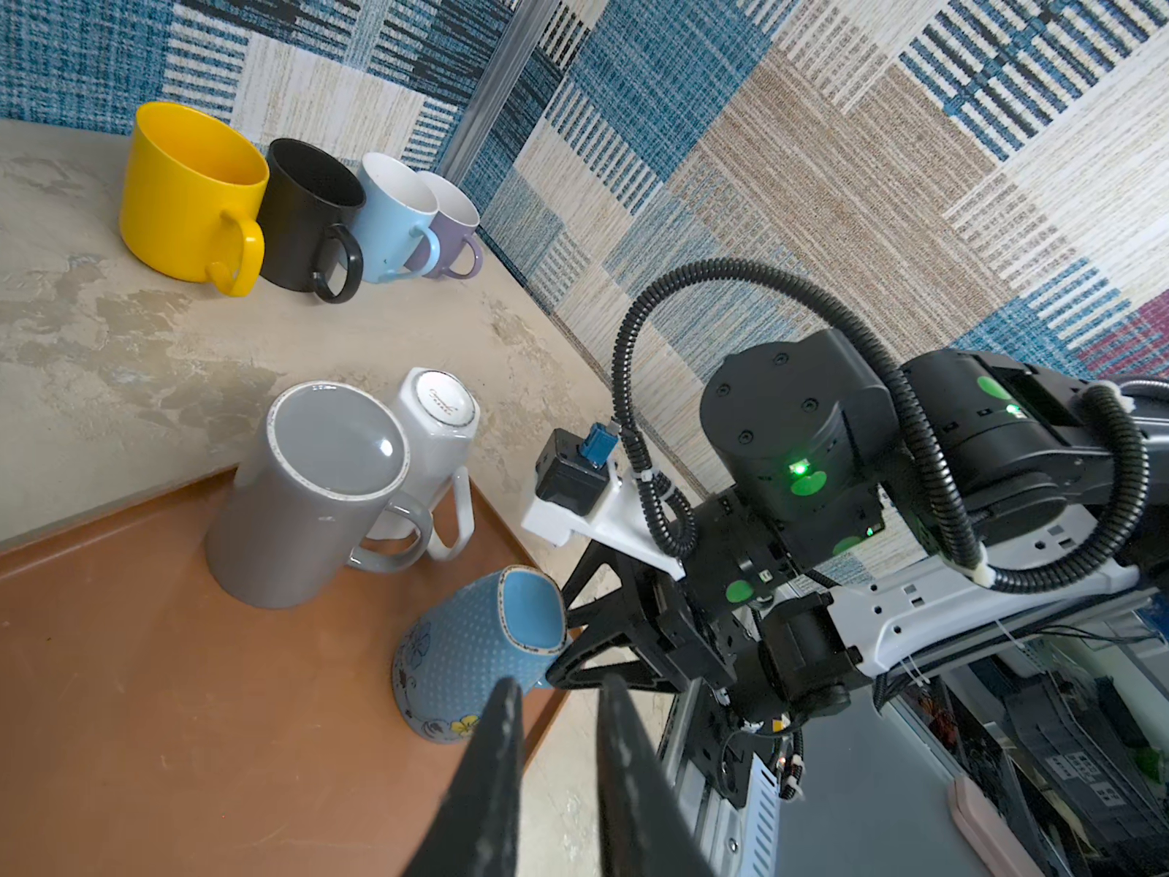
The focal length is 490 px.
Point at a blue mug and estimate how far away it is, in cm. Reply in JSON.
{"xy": [493, 634], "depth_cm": 27.8}
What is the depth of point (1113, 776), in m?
1.549
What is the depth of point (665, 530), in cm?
25.1
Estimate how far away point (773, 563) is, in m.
0.256
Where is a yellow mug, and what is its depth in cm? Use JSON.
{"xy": [196, 190], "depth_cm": 34.3}
